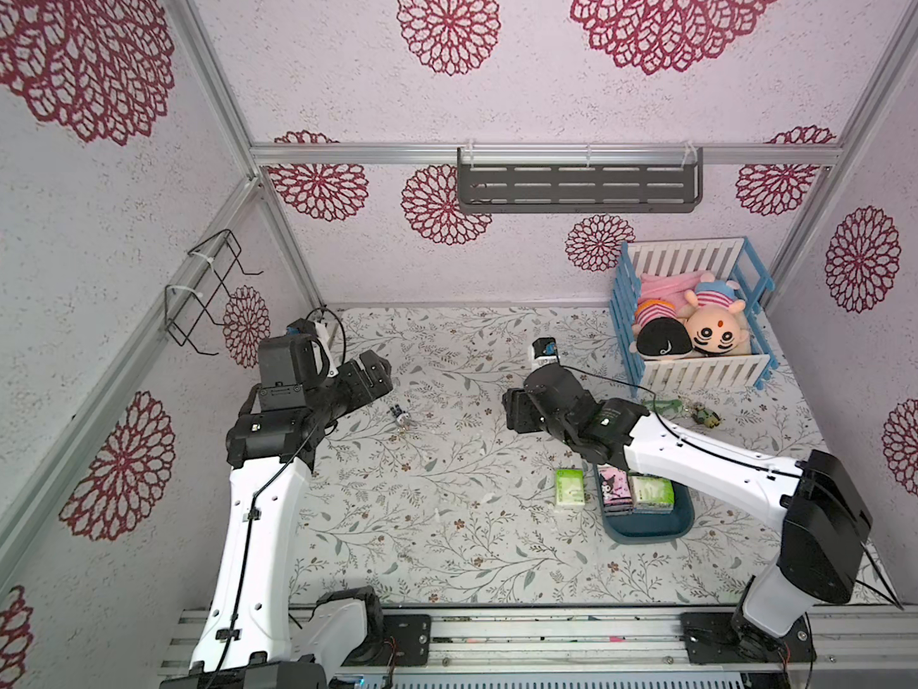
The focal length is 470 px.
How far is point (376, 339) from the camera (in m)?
1.18
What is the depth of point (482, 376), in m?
1.11
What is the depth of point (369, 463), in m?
0.96
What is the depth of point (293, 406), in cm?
53.9
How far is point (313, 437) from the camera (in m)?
0.52
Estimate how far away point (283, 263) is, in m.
1.13
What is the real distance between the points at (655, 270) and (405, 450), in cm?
71.2
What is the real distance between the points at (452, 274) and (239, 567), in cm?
89.2
